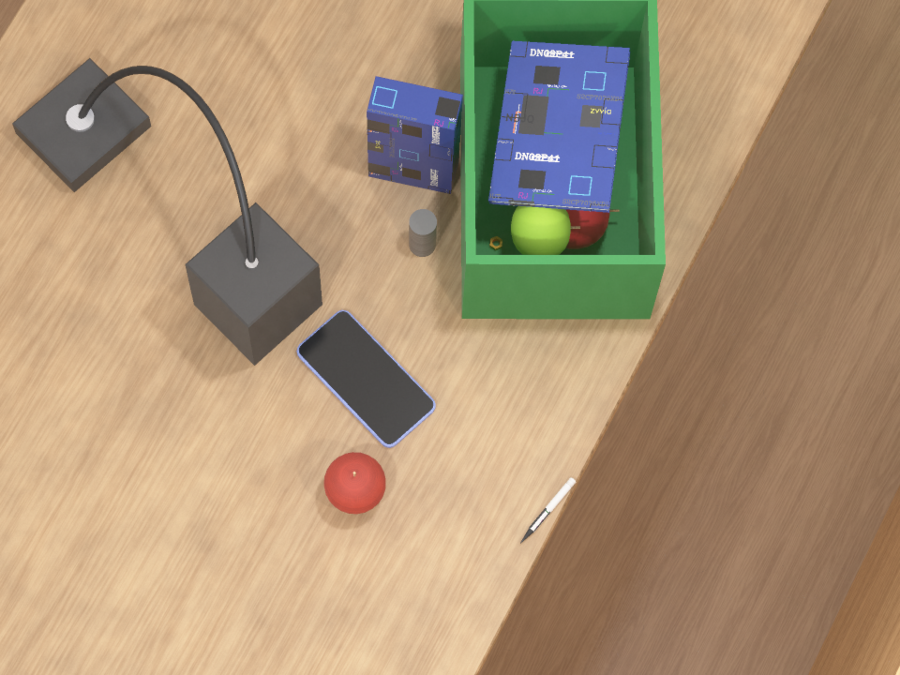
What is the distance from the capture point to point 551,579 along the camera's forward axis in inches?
143.87

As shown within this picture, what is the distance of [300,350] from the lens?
275.9 cm

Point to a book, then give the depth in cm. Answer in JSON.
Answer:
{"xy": [560, 127], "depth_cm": 270.7}

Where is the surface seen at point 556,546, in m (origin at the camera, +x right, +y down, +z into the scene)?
(0.149, 0.292, 3.670)

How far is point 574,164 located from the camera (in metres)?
2.691

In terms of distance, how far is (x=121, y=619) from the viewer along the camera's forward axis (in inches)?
105.25

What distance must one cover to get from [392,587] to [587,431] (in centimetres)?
26.3

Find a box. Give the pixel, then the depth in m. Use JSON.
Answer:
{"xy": [413, 134], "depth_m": 2.692}

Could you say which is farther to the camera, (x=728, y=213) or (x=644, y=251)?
(x=728, y=213)

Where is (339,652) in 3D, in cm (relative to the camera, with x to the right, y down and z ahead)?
(-11.2, 32.1, 266.7)

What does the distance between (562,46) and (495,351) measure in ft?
1.074

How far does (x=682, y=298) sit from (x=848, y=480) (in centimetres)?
35.4

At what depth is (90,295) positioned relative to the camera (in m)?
2.782

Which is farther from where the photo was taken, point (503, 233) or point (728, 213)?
point (728, 213)

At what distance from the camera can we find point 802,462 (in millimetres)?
3715

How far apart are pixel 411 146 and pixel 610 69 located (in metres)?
0.222

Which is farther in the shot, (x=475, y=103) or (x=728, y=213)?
(x=728, y=213)

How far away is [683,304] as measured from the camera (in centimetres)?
378.6

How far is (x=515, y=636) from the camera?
3628 mm
